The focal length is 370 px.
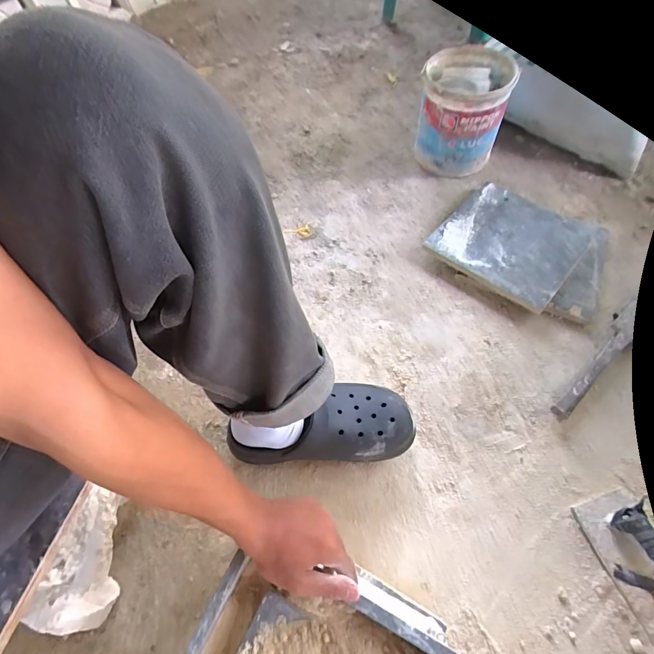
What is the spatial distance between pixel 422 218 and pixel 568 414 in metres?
0.49

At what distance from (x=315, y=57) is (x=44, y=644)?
155.7 centimetres

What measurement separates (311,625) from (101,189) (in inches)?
17.67

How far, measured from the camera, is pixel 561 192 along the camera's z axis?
869mm

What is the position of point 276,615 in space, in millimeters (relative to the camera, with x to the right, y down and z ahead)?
(-50, 289, 375)

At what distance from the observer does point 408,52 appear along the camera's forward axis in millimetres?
1235

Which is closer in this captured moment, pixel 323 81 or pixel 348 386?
pixel 348 386

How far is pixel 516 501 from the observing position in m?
0.55

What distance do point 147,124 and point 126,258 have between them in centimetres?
6.1

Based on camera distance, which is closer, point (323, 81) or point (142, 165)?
point (142, 165)

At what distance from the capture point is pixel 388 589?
476 mm

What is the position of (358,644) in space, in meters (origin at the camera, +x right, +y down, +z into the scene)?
(0.032, 0.320, 0.379)

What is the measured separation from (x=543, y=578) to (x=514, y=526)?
0.07 m

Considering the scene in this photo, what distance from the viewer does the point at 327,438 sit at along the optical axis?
509 millimetres

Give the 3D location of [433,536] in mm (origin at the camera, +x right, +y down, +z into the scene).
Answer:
(148, 292, 521)

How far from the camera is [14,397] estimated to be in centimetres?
18.1

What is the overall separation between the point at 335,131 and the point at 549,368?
0.80 meters

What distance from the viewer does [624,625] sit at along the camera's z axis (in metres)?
0.47

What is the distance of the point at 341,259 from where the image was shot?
30.93 inches

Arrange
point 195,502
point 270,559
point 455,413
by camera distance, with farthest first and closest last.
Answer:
point 455,413, point 270,559, point 195,502

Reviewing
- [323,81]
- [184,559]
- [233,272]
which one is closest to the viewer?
[233,272]

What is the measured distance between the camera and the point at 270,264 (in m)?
0.26

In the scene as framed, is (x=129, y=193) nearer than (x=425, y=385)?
Yes
